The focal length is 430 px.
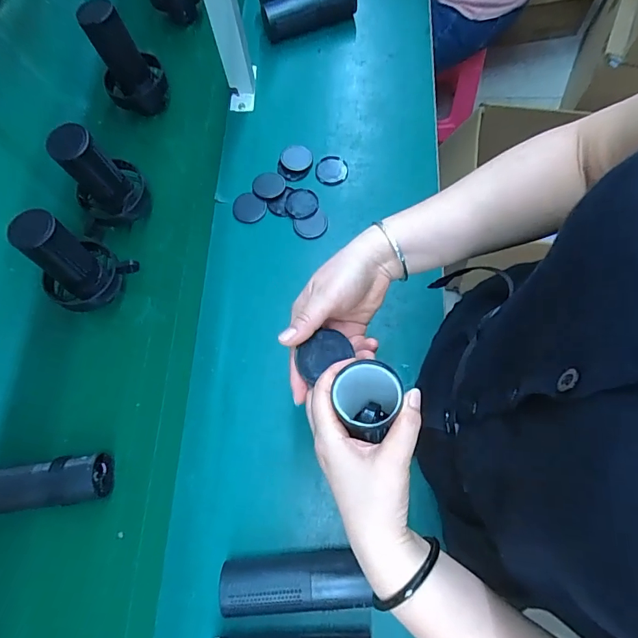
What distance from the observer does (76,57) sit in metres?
0.92

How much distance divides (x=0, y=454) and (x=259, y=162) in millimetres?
555

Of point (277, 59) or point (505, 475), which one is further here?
point (277, 59)

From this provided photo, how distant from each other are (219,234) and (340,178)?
0.20 metres

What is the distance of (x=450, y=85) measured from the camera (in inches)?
55.13

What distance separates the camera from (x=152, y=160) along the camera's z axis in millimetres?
782

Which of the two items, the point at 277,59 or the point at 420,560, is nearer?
the point at 420,560

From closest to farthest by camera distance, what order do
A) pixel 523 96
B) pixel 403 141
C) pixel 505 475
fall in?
pixel 505 475
pixel 403 141
pixel 523 96

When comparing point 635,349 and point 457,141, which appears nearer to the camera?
point 635,349

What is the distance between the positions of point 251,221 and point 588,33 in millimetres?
1664

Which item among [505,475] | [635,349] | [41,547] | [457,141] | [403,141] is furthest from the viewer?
[457,141]

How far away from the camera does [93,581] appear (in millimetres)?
513

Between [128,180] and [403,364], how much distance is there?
0.47 meters

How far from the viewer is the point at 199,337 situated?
603 mm

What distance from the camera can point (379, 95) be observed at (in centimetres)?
70.6

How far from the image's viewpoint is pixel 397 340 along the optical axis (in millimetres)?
586

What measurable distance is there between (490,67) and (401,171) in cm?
124.1

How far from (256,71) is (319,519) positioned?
69.9 centimetres

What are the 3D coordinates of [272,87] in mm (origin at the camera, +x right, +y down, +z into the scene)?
(-77, -383, 715)

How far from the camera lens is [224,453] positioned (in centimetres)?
54.0

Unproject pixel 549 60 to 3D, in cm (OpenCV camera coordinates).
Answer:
(85.7, -96.0, 160.8)

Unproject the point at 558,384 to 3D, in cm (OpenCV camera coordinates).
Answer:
(11.2, 3.1, 20.2)

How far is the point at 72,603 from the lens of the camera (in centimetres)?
50.1
